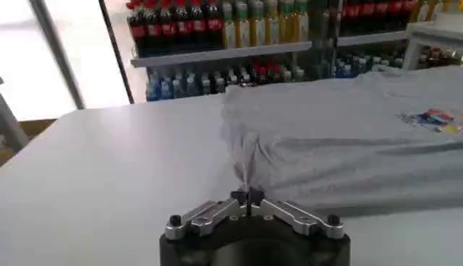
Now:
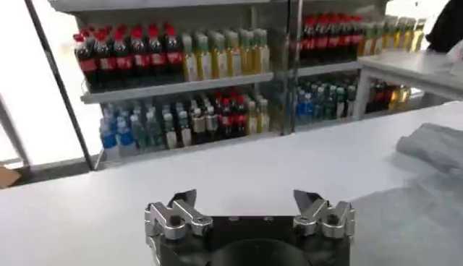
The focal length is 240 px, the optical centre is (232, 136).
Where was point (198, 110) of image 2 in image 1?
[235, 78]
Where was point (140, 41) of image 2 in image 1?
[184, 9]
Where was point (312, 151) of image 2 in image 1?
[333, 95]
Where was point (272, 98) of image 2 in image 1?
[308, 70]
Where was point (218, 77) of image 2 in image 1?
[255, 45]
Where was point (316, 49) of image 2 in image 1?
[361, 16]
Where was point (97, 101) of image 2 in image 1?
[144, 65]
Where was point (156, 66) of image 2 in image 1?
[197, 32]
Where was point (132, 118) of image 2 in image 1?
[174, 82]
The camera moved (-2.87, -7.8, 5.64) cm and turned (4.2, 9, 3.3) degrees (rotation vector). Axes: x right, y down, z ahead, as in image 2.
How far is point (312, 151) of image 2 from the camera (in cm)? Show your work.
In image 1: (333, 95)
Lens distortion: small
Without the rotation = (333, 95) rotated by (-4.2, -9, -3.3) degrees = (288, 110)
Shift in y = 110 - 151 = -41 px
Pixels from centre = 110 - 136 = -26 px
Depth = (focal length × move down - pixels from centre × move ahead) / shift = (240 × (-7.8) - (-26) × 5.64) / (-41) = (-1872 - (-146.64)) / (-41) = -1725.36 / (-41) = 42.1 cm
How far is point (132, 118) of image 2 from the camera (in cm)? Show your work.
In image 1: (174, 82)
Lens distortion: small
Without the rotation = (174, 82) rotated by (-4.2, -9, -3.3) degrees = (131, 103)
Shift in y = 103 - 118 = -15 px
Pixels from centre = 103 - 136 = -33 px
Depth = (focal length × move down - pixels from centre × move ahead) / shift = (240 × (-7.8) - (-33) × 5.64) / (-15) = (-1872 - (-186.12)) / (-15) = -1685.88 / (-15) = 112.4 cm
